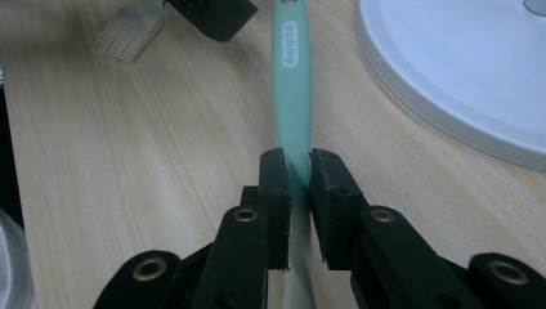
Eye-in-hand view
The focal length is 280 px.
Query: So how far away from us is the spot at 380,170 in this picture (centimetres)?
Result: 13.5 cm
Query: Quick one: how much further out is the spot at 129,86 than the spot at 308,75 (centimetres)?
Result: 6.5 cm
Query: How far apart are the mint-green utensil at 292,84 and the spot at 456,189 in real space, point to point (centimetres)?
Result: 9.3 cm
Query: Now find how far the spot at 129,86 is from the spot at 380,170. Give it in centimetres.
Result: 15.0 cm
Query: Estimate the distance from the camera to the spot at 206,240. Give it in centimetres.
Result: 12.5 cm
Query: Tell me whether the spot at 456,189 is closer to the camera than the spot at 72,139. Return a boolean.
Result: true
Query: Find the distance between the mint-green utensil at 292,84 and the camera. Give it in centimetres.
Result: 10.0 cm
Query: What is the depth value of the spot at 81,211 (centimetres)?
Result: 13.4 cm
